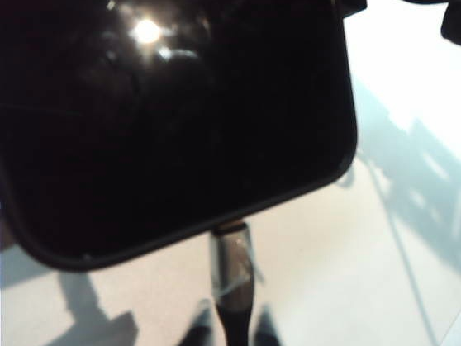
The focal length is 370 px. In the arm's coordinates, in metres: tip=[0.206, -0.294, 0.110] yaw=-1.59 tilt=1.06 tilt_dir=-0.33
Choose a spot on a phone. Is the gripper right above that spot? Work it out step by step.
Phone: pixel (166, 111)
Going straight down, the gripper lands at: (151, 335)
Error right in the image: about -0.032 m (measured in the arm's xy plane; from this camera angle, the point appears right of the landing spot)
Error up in the image: about 0.032 m
Image right, in the arm's axes = (cos(yaw), sin(yaw)) = (cos(-1.59), sin(-1.59)) = (-0.019, -1.000)
Image up, in the arm's axes = (-sin(yaw), cos(yaw)) = (1.000, -0.019)
Move = error right * image right + error up * image up = -0.032 * (-0.019, -1.000) + 0.032 * (1.000, -0.019) = (0.033, 0.031) m
New position = tip + move = (0.206, -0.294) + (0.033, 0.031) = (0.239, -0.263) m
Length of the move = sqrt(0.033^2 + 0.031^2) = 0.045 m
Lined up (within 0.02 m)? 0.045 >= 0.02, so no
